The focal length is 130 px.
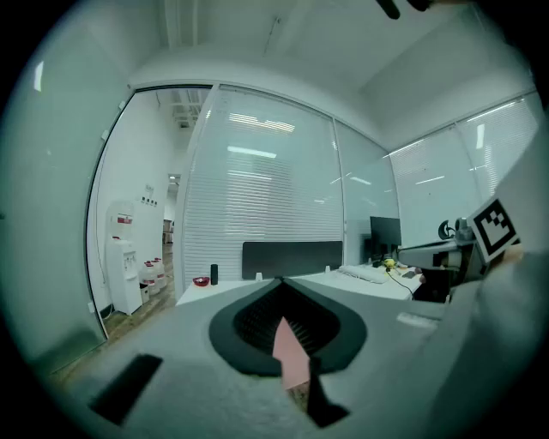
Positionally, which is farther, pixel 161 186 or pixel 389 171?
pixel 161 186

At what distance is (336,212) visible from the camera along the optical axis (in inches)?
41.40

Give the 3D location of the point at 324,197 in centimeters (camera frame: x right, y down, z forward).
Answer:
(37.8, -15.3, 102.1)

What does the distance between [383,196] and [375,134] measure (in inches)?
38.97

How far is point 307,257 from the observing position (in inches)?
34.49

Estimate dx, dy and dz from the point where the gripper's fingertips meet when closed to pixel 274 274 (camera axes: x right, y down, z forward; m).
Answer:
(-0.032, 0.327, 0.682)

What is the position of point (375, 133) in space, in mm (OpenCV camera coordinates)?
(1436, -1236, 1456)

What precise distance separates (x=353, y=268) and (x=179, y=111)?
12.098 ft

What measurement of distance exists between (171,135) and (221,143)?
255.1cm

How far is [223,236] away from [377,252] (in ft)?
4.276

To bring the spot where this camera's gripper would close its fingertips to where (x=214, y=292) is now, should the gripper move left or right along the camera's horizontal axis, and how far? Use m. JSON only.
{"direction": "left", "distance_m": 0.325}

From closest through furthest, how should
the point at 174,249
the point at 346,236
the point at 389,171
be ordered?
the point at 174,249, the point at 346,236, the point at 389,171

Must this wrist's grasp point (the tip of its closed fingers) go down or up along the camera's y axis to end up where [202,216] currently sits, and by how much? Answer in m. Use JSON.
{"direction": "up", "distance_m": 0.052}

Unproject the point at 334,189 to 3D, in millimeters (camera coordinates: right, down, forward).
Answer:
(484, -230, 1065)

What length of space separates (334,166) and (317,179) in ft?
0.884

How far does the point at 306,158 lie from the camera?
3.290 feet

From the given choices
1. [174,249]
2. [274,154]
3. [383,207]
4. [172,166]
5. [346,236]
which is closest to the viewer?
[174,249]

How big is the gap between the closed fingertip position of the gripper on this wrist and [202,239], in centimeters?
75.9

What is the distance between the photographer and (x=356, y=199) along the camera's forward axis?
115.5 cm

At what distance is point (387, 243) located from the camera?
104.7 cm

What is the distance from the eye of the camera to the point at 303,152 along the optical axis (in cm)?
99.7

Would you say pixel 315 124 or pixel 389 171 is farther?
pixel 389 171

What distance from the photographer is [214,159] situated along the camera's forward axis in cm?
76.4

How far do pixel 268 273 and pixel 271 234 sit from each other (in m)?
0.257

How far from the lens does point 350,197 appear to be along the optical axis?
112.6cm

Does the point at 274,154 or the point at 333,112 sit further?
the point at 333,112

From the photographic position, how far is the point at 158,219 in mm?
1923
